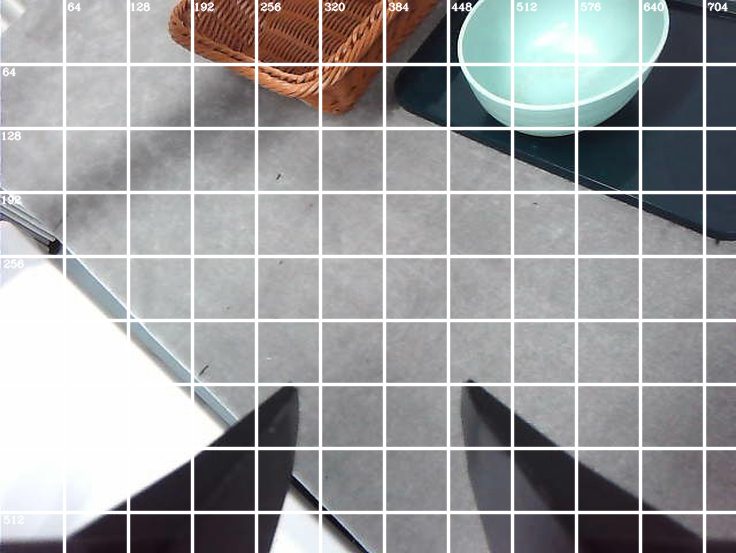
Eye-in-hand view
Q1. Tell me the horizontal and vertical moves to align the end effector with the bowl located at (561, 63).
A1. Translate 5.1 in right and 3.1 in up.

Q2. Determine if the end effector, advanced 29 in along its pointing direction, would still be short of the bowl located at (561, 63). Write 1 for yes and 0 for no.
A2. 0

